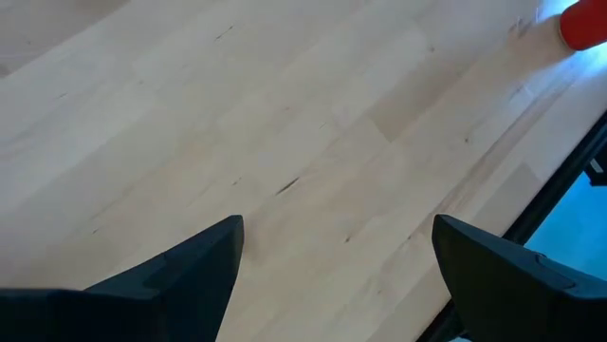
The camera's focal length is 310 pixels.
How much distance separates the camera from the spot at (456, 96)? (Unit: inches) 15.1 in
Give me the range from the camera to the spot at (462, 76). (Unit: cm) 38.8 cm
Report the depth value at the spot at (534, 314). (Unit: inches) 2.5 in
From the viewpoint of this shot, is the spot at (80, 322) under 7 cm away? yes
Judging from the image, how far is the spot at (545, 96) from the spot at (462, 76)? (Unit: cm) 13.9 cm
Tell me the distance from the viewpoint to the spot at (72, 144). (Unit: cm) 27.7 cm
